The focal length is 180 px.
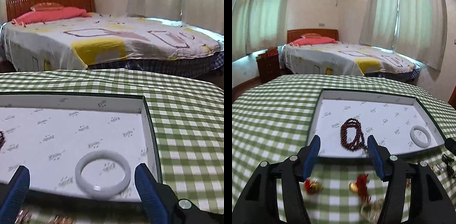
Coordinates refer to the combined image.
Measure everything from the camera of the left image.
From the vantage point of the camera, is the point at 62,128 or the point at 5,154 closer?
the point at 5,154

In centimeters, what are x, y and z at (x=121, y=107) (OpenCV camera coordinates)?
(1.7, -0.8, 34.0)

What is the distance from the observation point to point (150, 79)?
1.794 feet

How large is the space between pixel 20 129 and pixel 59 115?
0.077 meters

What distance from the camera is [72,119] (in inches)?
12.44

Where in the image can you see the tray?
(141,108)

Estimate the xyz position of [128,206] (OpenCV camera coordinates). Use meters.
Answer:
(0.019, 0.091, 0.161)

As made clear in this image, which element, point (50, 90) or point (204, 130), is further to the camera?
point (50, 90)

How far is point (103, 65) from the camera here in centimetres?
64.6

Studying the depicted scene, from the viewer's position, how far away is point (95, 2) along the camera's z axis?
2559 mm

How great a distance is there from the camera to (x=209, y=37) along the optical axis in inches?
50.84

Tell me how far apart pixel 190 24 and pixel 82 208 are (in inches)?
71.35

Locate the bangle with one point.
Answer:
(103, 179)

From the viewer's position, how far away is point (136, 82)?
0.515m

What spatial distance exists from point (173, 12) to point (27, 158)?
6.139 ft

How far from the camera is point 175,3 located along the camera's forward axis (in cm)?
151.6

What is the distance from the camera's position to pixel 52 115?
1.066 ft

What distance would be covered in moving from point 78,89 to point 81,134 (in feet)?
0.516

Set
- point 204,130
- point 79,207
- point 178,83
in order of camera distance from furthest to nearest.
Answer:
point 178,83, point 204,130, point 79,207
